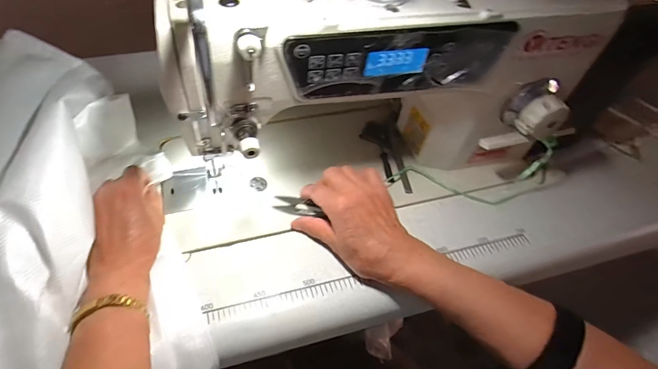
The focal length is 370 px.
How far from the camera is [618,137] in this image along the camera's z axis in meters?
0.515

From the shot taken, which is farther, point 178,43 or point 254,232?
point 254,232

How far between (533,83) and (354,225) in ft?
0.779

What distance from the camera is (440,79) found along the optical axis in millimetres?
356

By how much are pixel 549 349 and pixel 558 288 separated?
515mm

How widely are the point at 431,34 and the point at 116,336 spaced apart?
1.142ft

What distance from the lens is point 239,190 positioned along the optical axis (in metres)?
0.439

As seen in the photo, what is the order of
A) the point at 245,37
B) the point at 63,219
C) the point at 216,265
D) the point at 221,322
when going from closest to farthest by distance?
the point at 245,37 → the point at 63,219 → the point at 221,322 → the point at 216,265

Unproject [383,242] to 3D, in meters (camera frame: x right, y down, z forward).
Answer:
(0.050, 0.055, 0.367)

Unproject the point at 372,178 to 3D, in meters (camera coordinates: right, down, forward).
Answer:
(0.045, -0.007, 0.411)

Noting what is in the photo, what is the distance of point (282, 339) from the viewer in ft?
1.169

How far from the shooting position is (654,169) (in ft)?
1.784

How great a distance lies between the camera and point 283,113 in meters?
0.517

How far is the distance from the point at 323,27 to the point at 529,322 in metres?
0.295

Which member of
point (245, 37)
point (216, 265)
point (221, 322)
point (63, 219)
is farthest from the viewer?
point (216, 265)

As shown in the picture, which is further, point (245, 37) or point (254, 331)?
point (254, 331)

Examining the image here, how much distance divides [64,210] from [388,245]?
29.0 centimetres

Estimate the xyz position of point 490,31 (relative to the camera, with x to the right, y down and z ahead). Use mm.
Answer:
(138, -134, 331)

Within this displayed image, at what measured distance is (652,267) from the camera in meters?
0.618

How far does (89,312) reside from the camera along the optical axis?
286 mm

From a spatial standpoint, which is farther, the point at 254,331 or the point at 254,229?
the point at 254,229

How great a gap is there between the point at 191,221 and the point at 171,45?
0.678 feet

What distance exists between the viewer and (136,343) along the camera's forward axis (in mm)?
287
